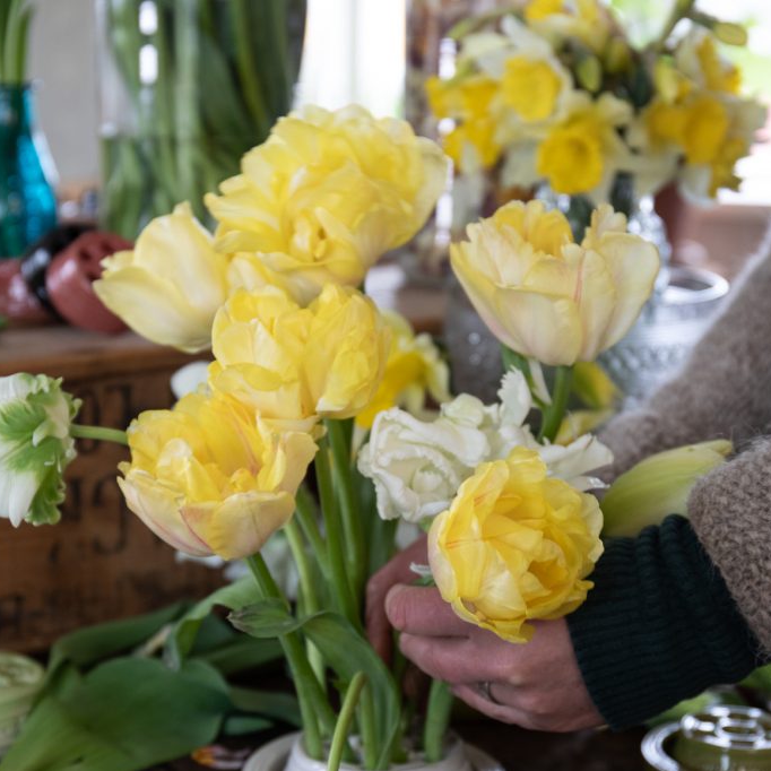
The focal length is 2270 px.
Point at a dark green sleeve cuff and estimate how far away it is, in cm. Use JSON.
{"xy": [657, 626], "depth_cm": 105.4}
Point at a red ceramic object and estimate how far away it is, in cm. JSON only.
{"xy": [81, 279], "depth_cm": 144.1}
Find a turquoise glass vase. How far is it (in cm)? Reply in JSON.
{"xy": [8, 178], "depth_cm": 173.9}
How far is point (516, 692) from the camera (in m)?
1.076
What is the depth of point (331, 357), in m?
1.015
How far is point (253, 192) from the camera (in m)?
1.072
